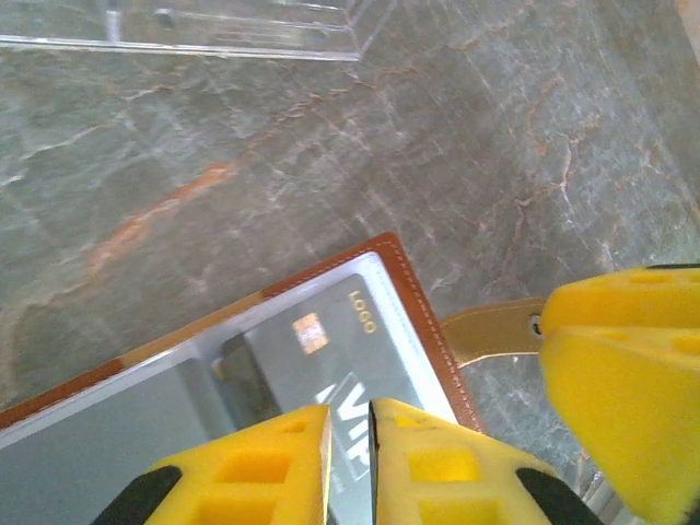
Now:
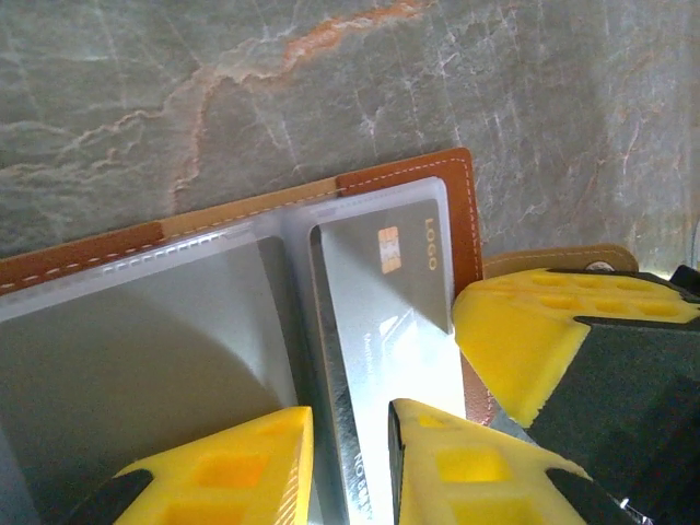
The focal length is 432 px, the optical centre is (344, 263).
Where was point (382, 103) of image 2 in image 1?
[209, 260]
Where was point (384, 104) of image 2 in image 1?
[212, 260]
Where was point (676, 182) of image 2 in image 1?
[654, 178]
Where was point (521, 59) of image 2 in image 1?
[376, 155]
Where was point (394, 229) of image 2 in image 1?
moved
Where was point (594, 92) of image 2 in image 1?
[490, 143]
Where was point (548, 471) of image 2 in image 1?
on the gripper
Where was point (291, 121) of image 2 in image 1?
[108, 315]
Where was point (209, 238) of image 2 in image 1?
moved
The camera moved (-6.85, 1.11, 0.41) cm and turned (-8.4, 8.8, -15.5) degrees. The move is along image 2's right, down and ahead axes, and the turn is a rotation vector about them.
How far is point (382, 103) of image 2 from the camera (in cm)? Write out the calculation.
In image 1: (209, 260)
Lens distortion: small
With the camera's turn undone = (209, 260) rotated by (8.4, -8.8, 15.5) degrees = (144, 146)
Parallax in x = 144 - 382 = -238 px
Pixels from centre = 144 - 344 = -200 px
Depth = (focal length × move right - pixels from centre × move ahead) / parallax = (432 × (-6.85) - (-200) × 0.41) / (-238) = (-2959.2 - (-82)) / (-238) = -2877.2 / (-238) = 12.1 cm
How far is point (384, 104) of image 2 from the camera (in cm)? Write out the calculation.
In image 1: (212, 260)
Lens distortion: small
With the camera's turn undone = (212, 260) rotated by (8.4, -8.8, 15.5) degrees = (148, 147)
Parallax in x = 148 - 384 = -236 px
Pixels from centre = 148 - 344 = -196 px
Depth = (focal length × move right - pixels from centre × move ahead) / parallax = (432 × (-6.85) - (-196) × 0.41) / (-236) = (-2959.2 - (-80.36)) / (-236) = -2878.84 / (-236) = 12.2 cm
